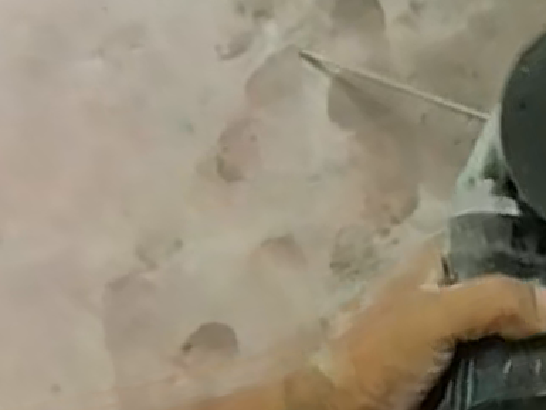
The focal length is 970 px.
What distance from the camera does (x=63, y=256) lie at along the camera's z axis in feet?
5.658

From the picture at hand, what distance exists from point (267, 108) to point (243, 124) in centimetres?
5.2

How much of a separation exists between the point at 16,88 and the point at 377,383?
1590 mm

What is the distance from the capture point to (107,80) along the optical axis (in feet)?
6.135

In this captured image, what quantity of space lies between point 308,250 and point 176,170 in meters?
0.295

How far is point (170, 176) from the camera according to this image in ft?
5.817

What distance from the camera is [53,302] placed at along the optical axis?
5.493 ft

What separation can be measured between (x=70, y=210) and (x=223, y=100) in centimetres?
33.1

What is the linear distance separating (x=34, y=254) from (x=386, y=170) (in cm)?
61.1

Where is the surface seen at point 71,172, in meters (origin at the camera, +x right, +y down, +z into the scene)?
(-0.347, -0.055, 1.817)

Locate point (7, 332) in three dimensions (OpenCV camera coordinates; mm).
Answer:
(-420, 209, 1663)

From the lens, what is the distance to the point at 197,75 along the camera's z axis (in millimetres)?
1845

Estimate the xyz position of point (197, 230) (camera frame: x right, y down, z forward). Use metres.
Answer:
(-0.122, 0.044, 1.687)

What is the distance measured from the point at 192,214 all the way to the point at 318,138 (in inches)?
10.16

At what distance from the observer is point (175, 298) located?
1.652m

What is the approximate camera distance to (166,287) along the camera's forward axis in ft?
5.416

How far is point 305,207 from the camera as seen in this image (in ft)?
5.574

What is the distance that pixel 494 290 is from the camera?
40.6cm
